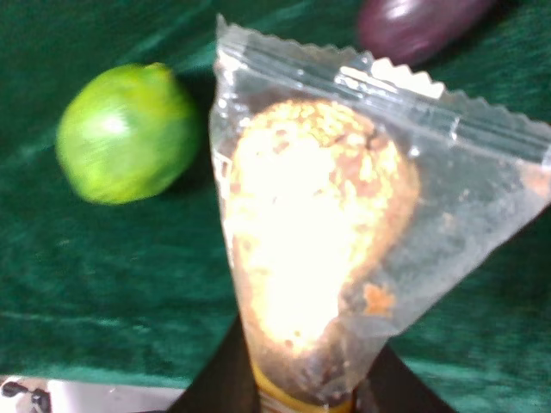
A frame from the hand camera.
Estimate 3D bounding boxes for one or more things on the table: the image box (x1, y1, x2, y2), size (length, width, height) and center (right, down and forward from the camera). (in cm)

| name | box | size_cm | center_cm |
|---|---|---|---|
| green lime | [56, 63, 200, 204] | [7.7, 6.4, 5.9] | [-7.6, -4.0, 28.5] |

